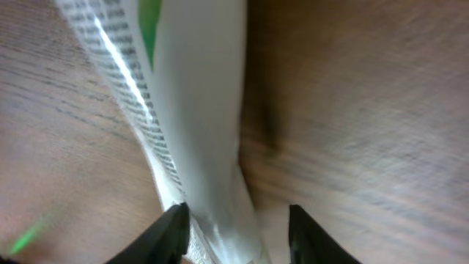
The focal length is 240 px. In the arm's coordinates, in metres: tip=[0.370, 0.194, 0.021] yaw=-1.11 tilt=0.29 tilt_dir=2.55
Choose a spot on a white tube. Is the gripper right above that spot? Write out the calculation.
White tube: pixel (176, 89)
Going straight down, the gripper lands at: (247, 170)
Offset right in the image ≈ -0.021 m
Offset up in the image ≈ 0.050 m
Image right, in the arm's axes = (cos(yaw), sin(yaw)) = (cos(-1.11), sin(-1.11)) = (0.445, -0.896)
Image up, in the arm's axes = (-sin(yaw), cos(yaw)) = (0.896, 0.445)
Move = offset right × image right + offset up × image up = -0.021 × (0.445, -0.896) + 0.050 × (0.896, 0.445) = (0.035, 0.041) m
New position = tip + move = (0.370, 0.194) + (0.035, 0.041) = (0.405, 0.235) m
Length of the move = √(0.035² + 0.041²) = 0.054 m
Lined up (within 0.02 m)? 0.054 ≥ 0.02, so no
